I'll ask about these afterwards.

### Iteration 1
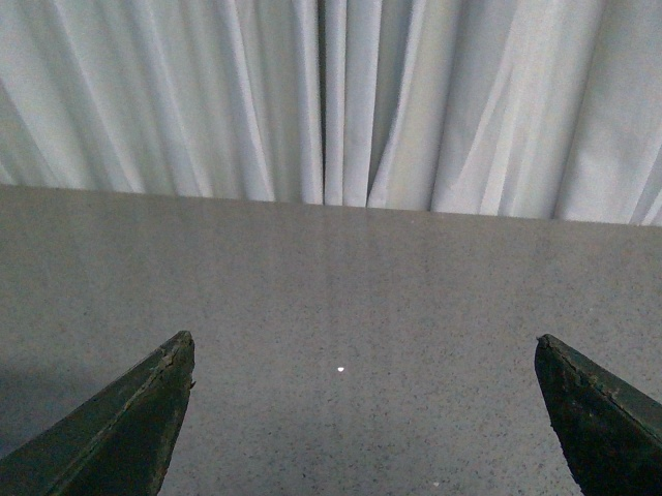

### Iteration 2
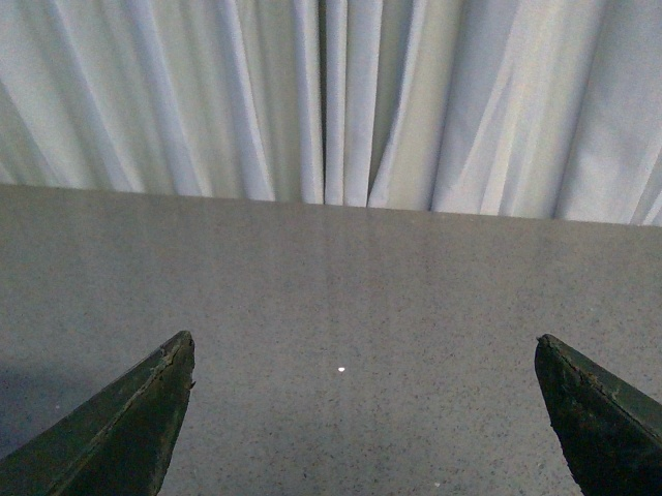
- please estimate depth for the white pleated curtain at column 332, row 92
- It's about 22.6in away.
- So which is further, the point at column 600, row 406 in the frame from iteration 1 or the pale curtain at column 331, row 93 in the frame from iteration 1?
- Looks like the pale curtain at column 331, row 93 in the frame from iteration 1.
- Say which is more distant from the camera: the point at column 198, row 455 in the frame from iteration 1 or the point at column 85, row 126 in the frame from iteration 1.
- Farther: the point at column 85, row 126 in the frame from iteration 1
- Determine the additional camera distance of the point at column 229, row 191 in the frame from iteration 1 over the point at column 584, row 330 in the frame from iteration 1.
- Something like 12.6in.
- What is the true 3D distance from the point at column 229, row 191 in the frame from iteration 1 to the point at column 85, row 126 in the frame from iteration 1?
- Close to 10.8in.
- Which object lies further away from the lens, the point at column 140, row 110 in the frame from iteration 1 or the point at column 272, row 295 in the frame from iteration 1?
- The point at column 140, row 110 in the frame from iteration 1, it's more distant.
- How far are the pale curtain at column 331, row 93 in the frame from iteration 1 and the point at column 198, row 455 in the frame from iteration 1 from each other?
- My estimate is 18.6in.
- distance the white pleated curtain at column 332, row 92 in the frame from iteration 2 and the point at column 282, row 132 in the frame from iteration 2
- 4.7in
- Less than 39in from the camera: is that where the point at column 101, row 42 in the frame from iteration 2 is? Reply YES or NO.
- YES.
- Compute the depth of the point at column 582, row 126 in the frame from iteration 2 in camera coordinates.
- Approximately 21.4in.
